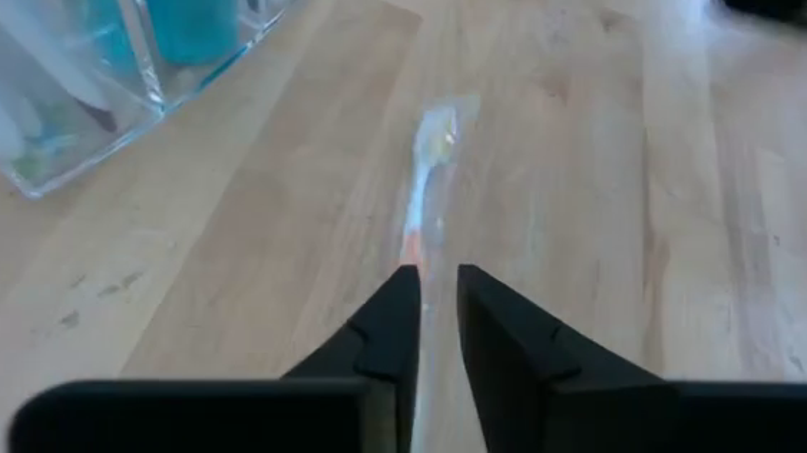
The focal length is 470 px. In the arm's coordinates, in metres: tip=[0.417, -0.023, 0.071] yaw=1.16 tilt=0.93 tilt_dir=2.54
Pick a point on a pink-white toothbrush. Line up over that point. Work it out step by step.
Pink-white toothbrush: at (429, 172)
Where the gripper would land: (371, 354)
Gap right in the image ≈ 0.024 m
Gap up in the image ≈ 0.082 m
Image right, in the arm's axes = (cos(yaw), sin(yaw)) = (cos(1.16), sin(1.16)) = (0.399, 0.917)
Image up, in the arm's axes = (-sin(yaw), cos(yaw)) = (-0.917, 0.399)
Move = gap right × image right + gap up × image up = 0.024 × (0.399, 0.917) + 0.082 × (-0.917, 0.399) = (-0.066, 0.055) m
Target = tip + move = (0.417, -0.023) + (-0.066, 0.055) = (0.351, 0.032) m
Distance to move = √((-0.066)² + 0.055²) = 0.086 m
Already lined up (within 0.02 m)? 0.086 ≥ 0.02, so no
